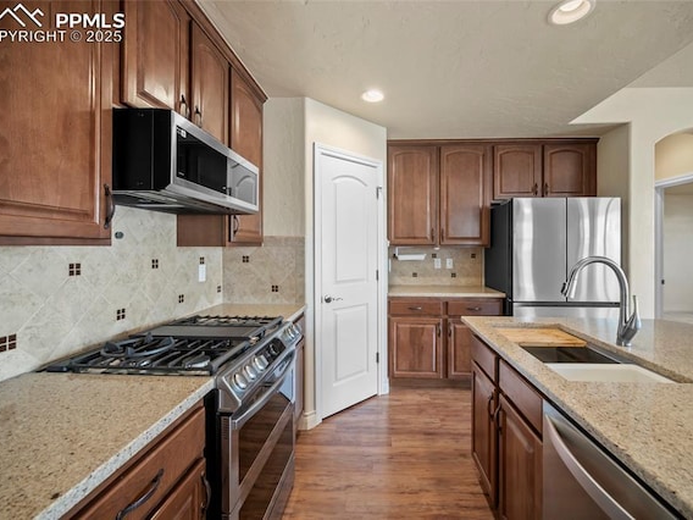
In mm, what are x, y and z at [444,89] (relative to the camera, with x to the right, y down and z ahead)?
(690, -1188, 2374)

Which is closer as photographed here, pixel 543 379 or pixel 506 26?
pixel 543 379

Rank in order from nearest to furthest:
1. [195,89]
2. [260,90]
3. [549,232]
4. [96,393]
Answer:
[96,393], [195,89], [260,90], [549,232]

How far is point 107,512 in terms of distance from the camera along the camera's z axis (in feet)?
2.29

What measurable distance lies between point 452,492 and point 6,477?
1.87 m

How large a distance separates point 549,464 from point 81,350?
66.4 inches

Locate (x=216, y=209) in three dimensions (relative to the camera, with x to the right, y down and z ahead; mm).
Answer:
(-656, -258, 1786)

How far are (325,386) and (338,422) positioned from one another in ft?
0.93

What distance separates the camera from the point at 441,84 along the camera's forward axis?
2306 millimetres

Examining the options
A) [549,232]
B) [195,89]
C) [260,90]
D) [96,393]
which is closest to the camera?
[96,393]

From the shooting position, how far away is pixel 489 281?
3.56 m

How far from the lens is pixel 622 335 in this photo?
1340 millimetres

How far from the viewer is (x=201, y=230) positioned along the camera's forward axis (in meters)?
2.04

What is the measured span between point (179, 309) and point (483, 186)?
9.63 feet

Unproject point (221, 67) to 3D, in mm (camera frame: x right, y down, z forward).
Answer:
(-683, -1057, 1930)

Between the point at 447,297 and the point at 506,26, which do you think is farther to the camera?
the point at 447,297

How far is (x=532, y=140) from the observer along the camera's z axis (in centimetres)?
339

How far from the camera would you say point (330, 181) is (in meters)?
2.67

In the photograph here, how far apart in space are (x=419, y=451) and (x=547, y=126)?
9.61 feet

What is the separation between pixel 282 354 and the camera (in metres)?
1.61

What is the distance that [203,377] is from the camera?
109 centimetres

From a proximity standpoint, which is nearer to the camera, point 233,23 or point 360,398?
point 233,23

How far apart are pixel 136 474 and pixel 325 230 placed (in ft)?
6.59
